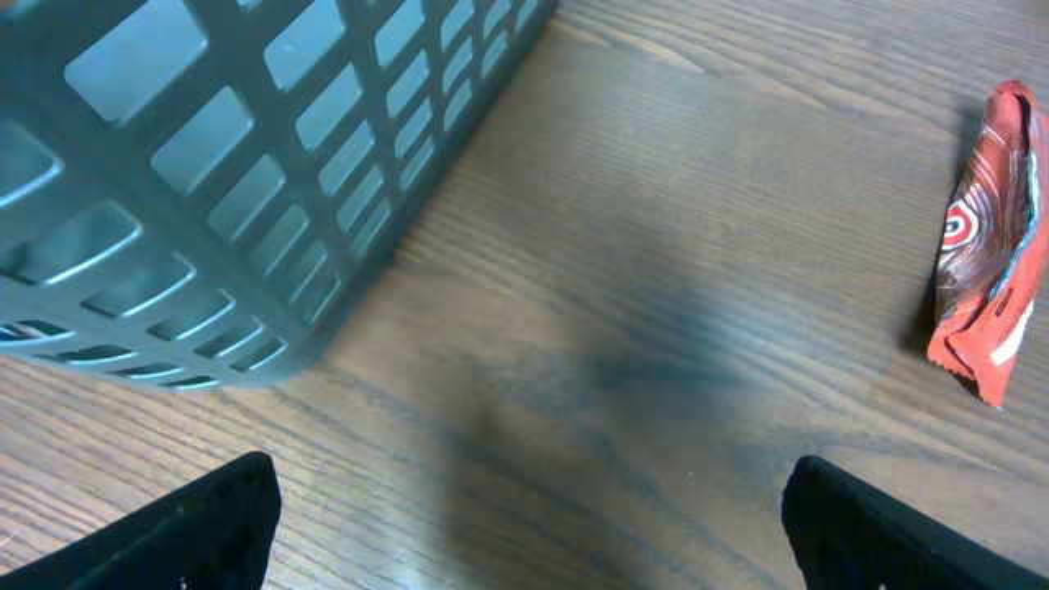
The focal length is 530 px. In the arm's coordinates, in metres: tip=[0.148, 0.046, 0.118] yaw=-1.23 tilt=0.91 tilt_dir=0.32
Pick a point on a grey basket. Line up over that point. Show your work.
Grey basket: pixel (217, 245)
Going straight down, the gripper lands at: (517, 524)
Gap right in the image ≈ -0.075 m
Gap up in the image ≈ 0.056 m
Image right, in the arm's axes = (cos(yaw), sin(yaw)) = (cos(-1.23), sin(-1.23)) = (0.334, -0.942)
Image up, in the arm's axes = (-sin(yaw), cos(yaw)) = (0.942, 0.334)
Move = gap right × image right + gap up × image up = -0.075 × (0.334, -0.942) + 0.056 × (0.942, 0.334) = (0.028, 0.089) m
New position = tip + move = (0.148, 0.046) + (0.028, 0.089) = (0.176, 0.135) m
Distance to move = √(0.028² + 0.089²) = 0.093 m
Already lined up (within 0.02 m)? 0.093 ≥ 0.02, so no
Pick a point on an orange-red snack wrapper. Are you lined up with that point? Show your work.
Orange-red snack wrapper: pixel (995, 228)
Going straight down, the gripper lands at: (517, 524)
Gap right in the image ≈ 0.221 m
Gap up in the image ≈ 0.125 m
Image right, in the arm's axes = (cos(yaw), sin(yaw)) = (cos(-1.23), sin(-1.23)) = (0.334, -0.942)
Image up, in the arm's axes = (-sin(yaw), cos(yaw)) = (0.942, 0.334)
Move = gap right × image right + gap up × image up = 0.221 × (0.334, -0.942) + 0.125 × (0.942, 0.334) = (0.192, -0.166) m
New position = tip + move = (0.148, 0.046) + (0.192, -0.166) = (0.340, -0.120) m
Distance to move = √(0.192² + (-0.166)²) = 0.254 m
Lined up (within 0.02 m)? 0.254 ≥ 0.02, so no
